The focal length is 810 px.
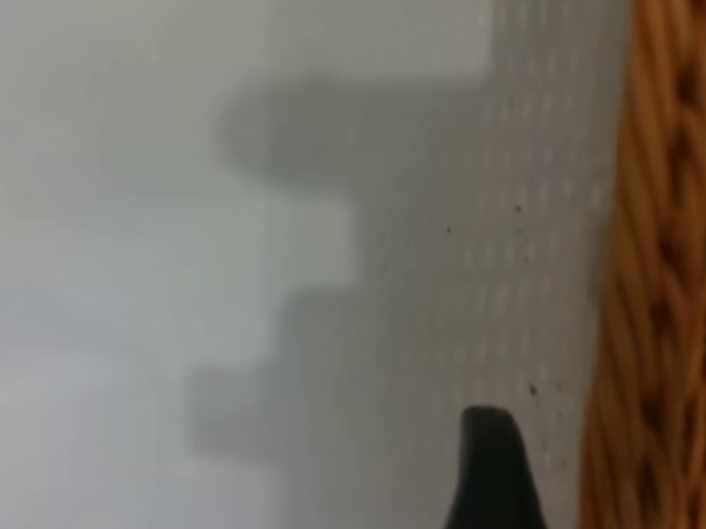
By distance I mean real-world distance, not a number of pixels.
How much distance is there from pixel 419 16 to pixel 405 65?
13 millimetres

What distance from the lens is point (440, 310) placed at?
22.7 centimetres

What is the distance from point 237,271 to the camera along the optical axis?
23.0 cm

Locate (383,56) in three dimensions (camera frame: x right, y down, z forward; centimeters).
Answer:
(0.8, -5.7, 22.4)

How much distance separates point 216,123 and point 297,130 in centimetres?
2.3

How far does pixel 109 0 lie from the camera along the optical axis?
0.23 metres

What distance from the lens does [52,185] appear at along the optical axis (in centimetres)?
23.2

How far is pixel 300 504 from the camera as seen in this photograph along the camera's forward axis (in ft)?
0.76

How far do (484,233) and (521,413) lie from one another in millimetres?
52

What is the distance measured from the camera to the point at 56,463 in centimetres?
23.5

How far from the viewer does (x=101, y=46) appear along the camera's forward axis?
23.0 cm

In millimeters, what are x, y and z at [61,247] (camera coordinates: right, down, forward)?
(-82, -5, 233)

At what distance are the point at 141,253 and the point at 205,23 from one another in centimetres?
6.6

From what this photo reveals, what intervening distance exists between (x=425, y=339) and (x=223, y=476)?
2.77 inches

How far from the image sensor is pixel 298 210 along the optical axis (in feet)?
0.75

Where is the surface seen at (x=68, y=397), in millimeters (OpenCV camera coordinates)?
(-81, 38, 234)

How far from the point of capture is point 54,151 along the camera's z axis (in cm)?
23.2

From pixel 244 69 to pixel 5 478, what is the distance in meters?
0.14
